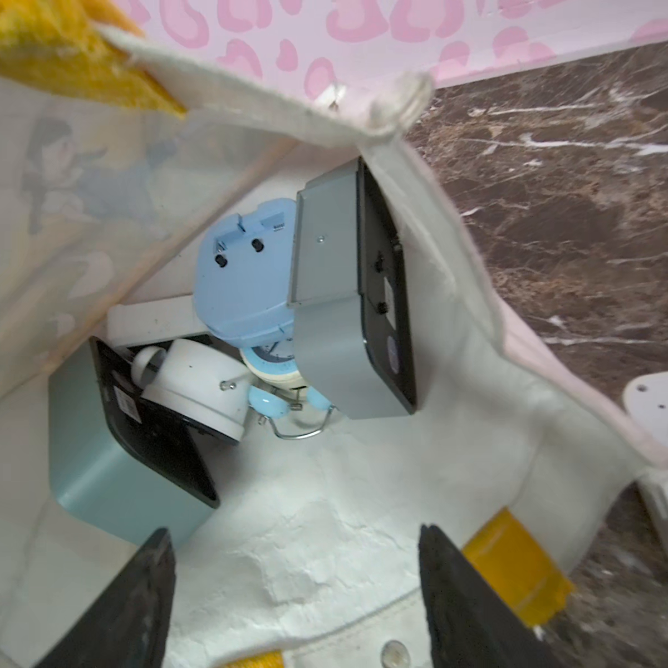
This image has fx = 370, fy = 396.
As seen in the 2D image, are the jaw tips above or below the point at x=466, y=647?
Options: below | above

above

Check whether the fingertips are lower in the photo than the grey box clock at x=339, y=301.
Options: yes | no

yes

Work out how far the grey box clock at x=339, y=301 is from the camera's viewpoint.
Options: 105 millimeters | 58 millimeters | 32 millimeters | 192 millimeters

192 millimeters

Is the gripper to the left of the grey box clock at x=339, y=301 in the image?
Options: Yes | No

Yes

